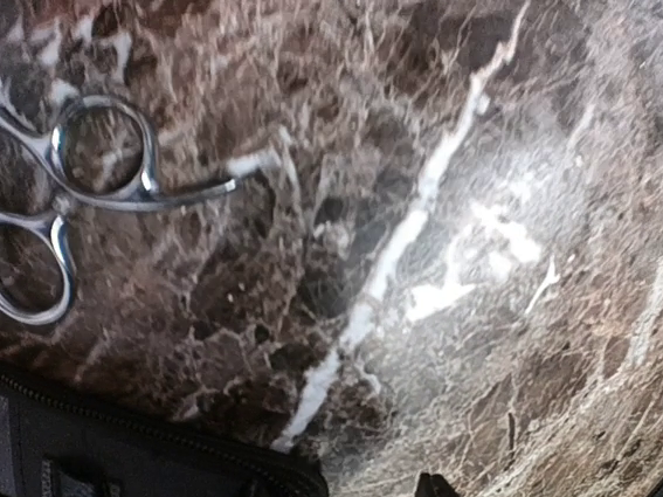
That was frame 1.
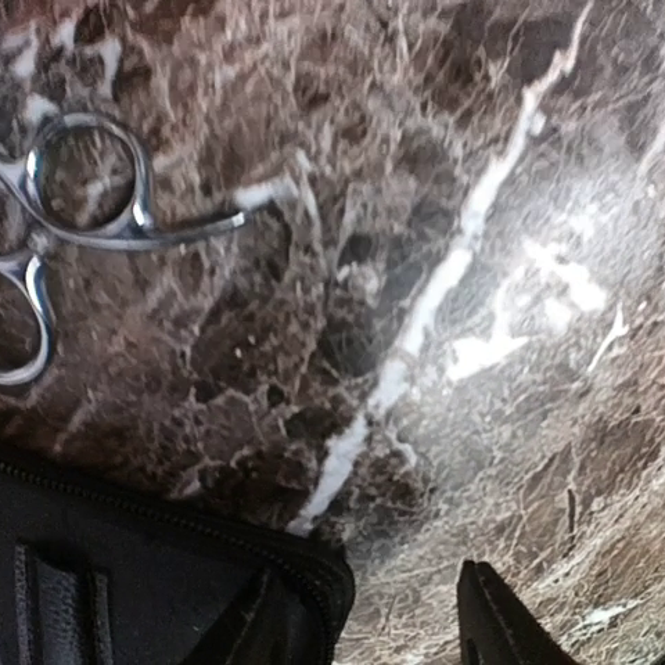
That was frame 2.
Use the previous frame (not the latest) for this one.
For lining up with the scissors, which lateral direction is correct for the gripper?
left
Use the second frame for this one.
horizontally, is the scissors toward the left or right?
left
